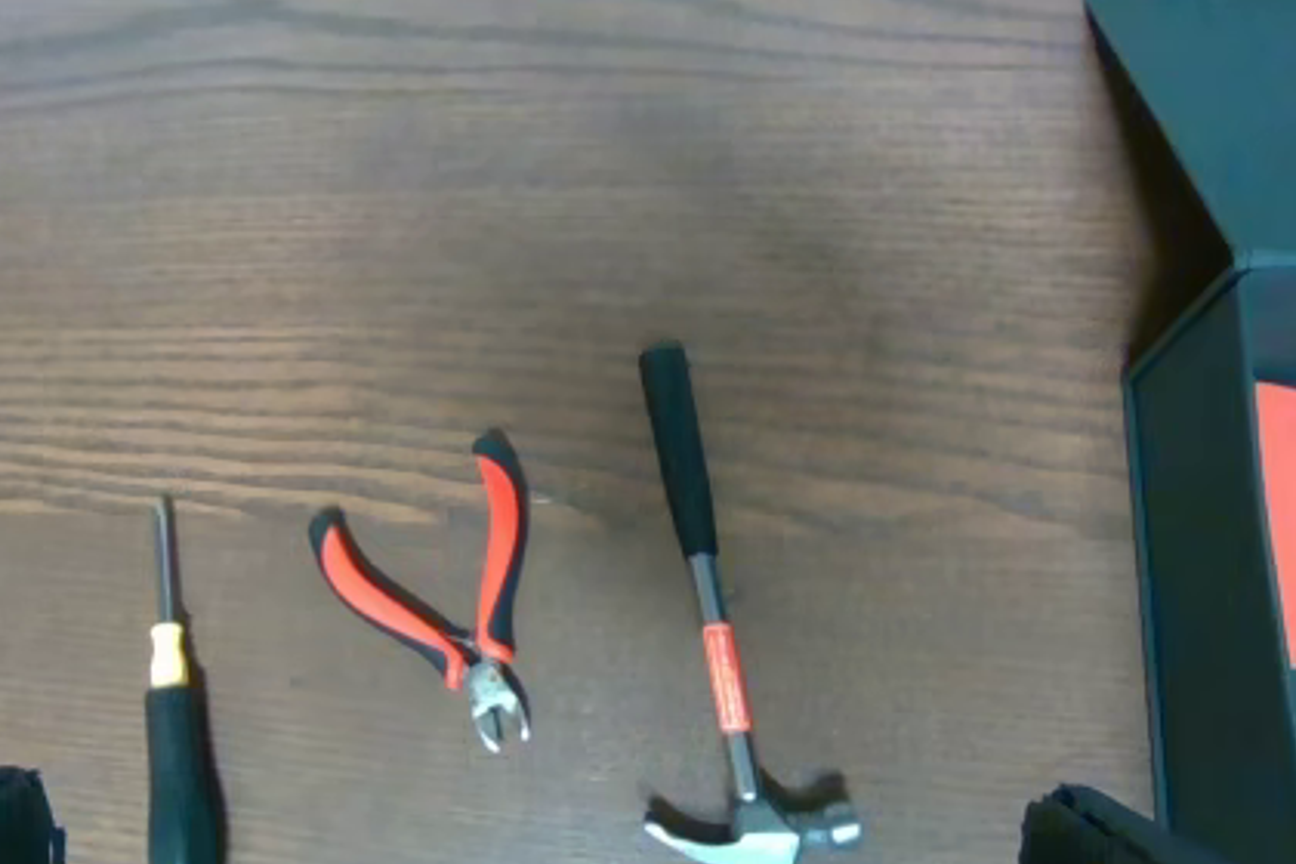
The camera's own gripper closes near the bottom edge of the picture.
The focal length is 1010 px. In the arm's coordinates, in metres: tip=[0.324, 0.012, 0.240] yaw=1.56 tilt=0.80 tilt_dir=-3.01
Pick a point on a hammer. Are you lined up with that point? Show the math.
Hammer: at (766, 834)
Going straight down, the gripper lands at: (645, 828)
Gap right in the picture ~ 0.038 m
Gap up in the picture ~ -0.002 m
Picture right, in the arm's axes = (cos(yaw), sin(yaw)) = (cos(1.56), sin(1.56)) = (0.011, 1.000)
Picture up, in the arm's axes = (-sin(yaw), cos(yaw)) = (-1.000, 0.011)
Move = gap right * picture right + gap up * picture up = 0.038 * (0.011, 1.000) + (-0.002) * (-1.000, 0.011) = (0.002, 0.038) m
Goal = tip + move = (0.324, 0.012) + (0.002, 0.038) = (0.326, 0.050) m
Length of the move = sqrt(0.002**2 + 0.038**2) = 0.038 m
Lined up (within 0.02 m)? 0.038 >= 0.02, so no
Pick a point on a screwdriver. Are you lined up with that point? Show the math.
Screwdriver: at (183, 822)
Going straight down, the gripper lands at: (645, 828)
Gap right in the picture ~ -0.156 m
Gap up in the picture ~ -0.001 m
Picture right, in the arm's axes = (cos(yaw), sin(yaw)) = (cos(1.56), sin(1.56)) = (0.011, 1.000)
Picture up, in the arm's axes = (-sin(yaw), cos(yaw)) = (-1.000, 0.011)
Move = gap right * picture right + gap up * picture up = -0.156 * (0.011, 1.000) + (-0.001) * (-1.000, 0.011) = (-0.001, -0.156) m
Goal = tip + move = (0.324, 0.012) + (-0.001, -0.156) = (0.323, -0.144) m
Length of the move = sqrt((-0.001)**2 + (-0.156)**2) = 0.156 m
Lined up (within 0.02 m)? 0.156 >= 0.02, so no
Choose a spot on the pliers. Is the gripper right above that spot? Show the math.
Pliers: at (470, 658)
Going straight down, the gripper lands at: (645, 828)
Gap right in the picture ~ -0.060 m
Gap up in the picture ~ 0.055 m
Picture right, in the arm's axes = (cos(yaw), sin(yaw)) = (cos(1.56), sin(1.56)) = (0.011, 1.000)
Picture up, in the arm's axes = (-sin(yaw), cos(yaw)) = (-1.000, 0.011)
Move = gap right * picture right + gap up * picture up = -0.060 * (0.011, 1.000) + 0.055 * (-1.000, 0.011) = (-0.056, -0.059) m
Goal = tip + move = (0.324, 0.012) + (-0.056, -0.059) = (0.268, -0.047) m
Length of the move = sqrt((-0.056)**2 + (-0.059)**2) = 0.081 m
Lined up (within 0.02 m)? 0.081 >= 0.02, so no
